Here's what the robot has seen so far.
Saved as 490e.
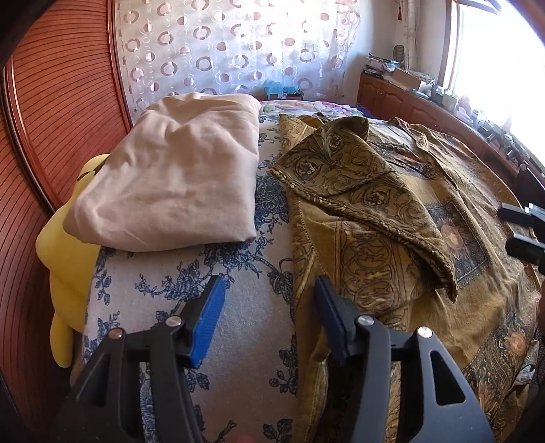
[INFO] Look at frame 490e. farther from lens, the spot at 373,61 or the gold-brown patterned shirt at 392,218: spot at 373,61
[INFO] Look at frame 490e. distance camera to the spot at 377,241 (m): 0.130
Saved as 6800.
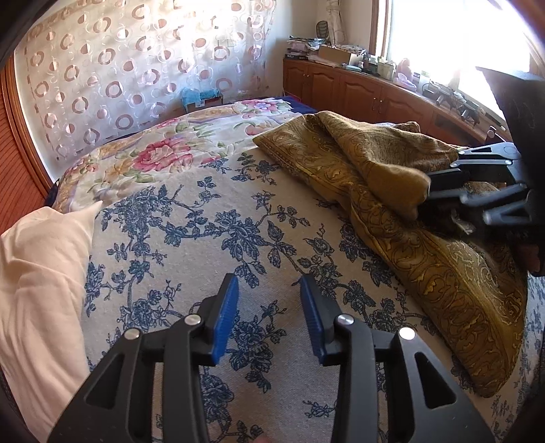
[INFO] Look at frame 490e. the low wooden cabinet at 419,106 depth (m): 1.125
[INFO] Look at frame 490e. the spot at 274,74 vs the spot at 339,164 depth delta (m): 1.405
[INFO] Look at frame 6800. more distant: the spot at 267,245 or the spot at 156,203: spot at 156,203
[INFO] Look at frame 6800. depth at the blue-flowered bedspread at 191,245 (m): 0.147
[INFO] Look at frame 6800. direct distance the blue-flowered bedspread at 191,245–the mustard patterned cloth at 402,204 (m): 0.153
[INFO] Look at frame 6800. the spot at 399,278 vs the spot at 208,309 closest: spot at 208,309
